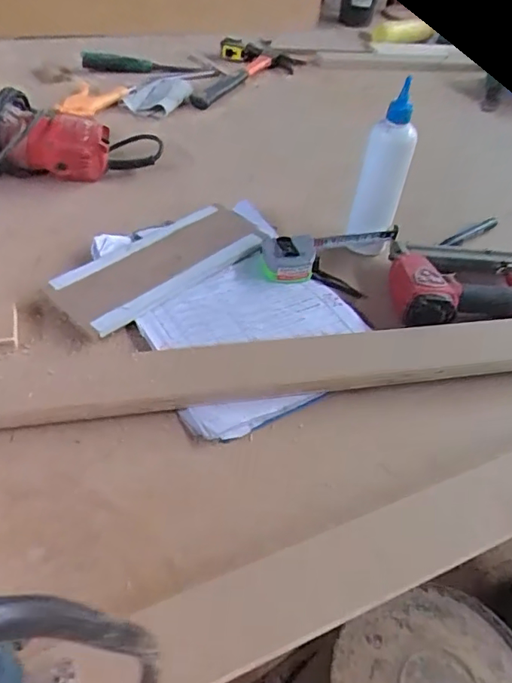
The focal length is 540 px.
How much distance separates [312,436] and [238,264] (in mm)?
230

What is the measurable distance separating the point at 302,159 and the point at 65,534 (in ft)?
2.77

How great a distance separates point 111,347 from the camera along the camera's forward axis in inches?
20.32

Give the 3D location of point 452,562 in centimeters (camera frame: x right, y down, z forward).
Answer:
(14.2, 15.9, 39.2)

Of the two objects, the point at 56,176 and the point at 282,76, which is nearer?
the point at 56,176

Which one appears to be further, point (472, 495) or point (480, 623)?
point (480, 623)

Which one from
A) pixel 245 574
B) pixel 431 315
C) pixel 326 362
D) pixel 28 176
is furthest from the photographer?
pixel 28 176

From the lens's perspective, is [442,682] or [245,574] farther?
[442,682]

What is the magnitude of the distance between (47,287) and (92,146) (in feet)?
0.78

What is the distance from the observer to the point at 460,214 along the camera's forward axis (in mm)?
810

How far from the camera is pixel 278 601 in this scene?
0.35 m

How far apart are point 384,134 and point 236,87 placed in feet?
1.73

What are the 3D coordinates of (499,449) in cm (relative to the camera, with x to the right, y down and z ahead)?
(20.2, 9.0, 45.0)

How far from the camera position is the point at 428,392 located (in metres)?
0.51

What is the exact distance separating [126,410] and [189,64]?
33.48 inches

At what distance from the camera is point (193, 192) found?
0.84 metres

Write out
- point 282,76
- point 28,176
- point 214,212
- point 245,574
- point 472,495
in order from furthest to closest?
1. point 282,76
2. point 28,176
3. point 214,212
4. point 472,495
5. point 245,574

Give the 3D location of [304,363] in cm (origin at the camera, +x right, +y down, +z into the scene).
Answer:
(4.4, 2.0, 49.0)

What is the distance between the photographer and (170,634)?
13.18 inches

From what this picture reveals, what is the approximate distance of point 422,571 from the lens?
38.2 cm

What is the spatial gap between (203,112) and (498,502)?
2.617ft

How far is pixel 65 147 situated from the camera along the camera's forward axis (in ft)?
2.24

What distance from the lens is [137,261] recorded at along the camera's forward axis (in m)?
0.59
